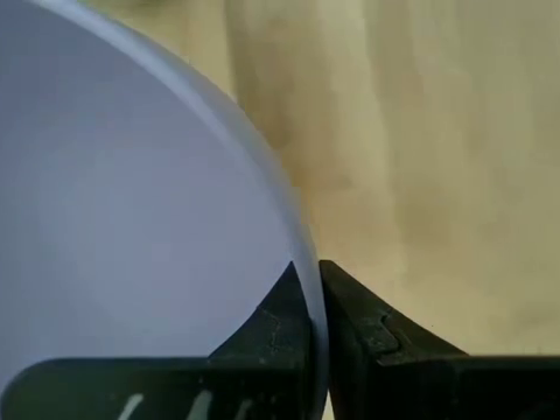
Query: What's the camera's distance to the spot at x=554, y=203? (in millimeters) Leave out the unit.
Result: 352
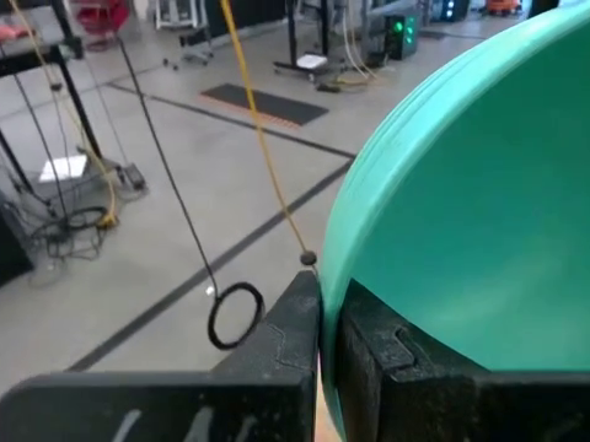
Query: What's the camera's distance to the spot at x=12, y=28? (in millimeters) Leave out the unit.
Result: 2028
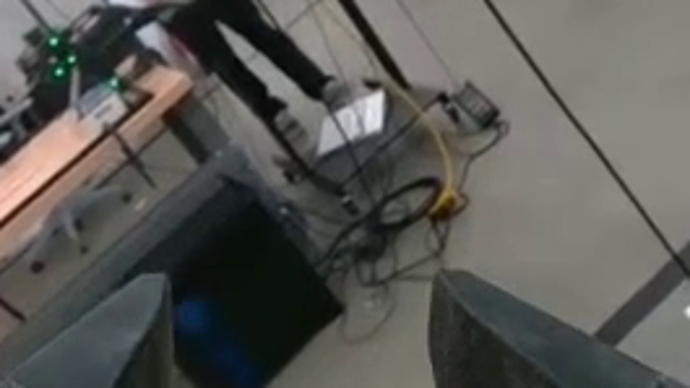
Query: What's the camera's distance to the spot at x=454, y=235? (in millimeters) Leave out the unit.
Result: 2587
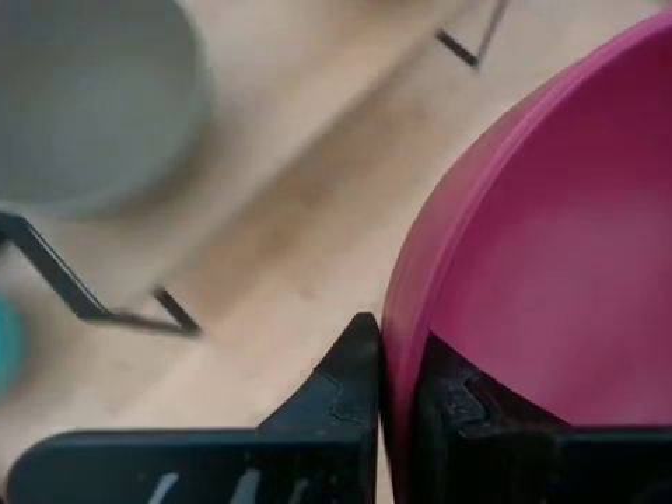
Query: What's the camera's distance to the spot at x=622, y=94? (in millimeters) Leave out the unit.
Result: 112
